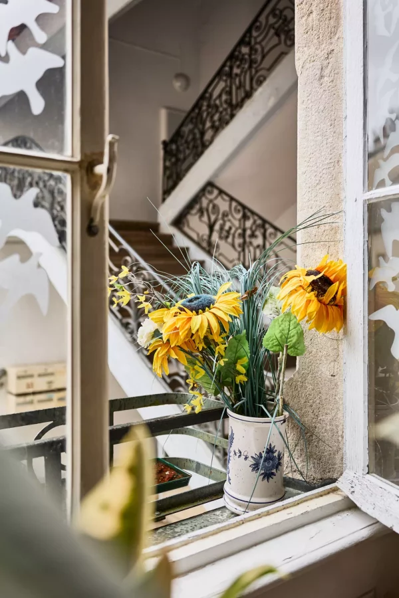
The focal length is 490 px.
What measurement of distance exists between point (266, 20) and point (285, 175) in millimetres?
1697

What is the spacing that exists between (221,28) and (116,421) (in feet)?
17.1

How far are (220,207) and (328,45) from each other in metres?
4.89

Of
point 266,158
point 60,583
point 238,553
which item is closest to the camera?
point 60,583

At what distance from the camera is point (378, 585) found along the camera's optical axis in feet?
3.49

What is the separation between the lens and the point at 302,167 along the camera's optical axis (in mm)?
1228

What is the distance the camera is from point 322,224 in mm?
1143

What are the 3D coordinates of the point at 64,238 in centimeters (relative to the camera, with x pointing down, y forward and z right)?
(-9, 75, -20)

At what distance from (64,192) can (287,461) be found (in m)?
0.89

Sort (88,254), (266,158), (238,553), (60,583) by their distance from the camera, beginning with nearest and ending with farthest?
(60,583) → (88,254) → (238,553) → (266,158)

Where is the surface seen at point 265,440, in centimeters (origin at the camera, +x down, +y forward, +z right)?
(30, 103, 14)

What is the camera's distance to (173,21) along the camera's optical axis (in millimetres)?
6672

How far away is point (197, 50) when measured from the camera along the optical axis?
6.90m

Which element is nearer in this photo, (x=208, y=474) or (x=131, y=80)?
(x=208, y=474)

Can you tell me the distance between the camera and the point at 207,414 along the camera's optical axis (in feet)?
3.86

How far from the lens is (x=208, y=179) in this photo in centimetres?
561

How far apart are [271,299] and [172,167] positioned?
5590 mm

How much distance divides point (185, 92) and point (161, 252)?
2.73 metres

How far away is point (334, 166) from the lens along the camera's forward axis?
1.13m

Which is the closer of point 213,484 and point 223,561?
point 223,561

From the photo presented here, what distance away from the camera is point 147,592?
28cm

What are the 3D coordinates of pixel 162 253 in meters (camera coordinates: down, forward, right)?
(-0.51, 5.51, -0.41)

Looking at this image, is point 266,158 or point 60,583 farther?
point 266,158
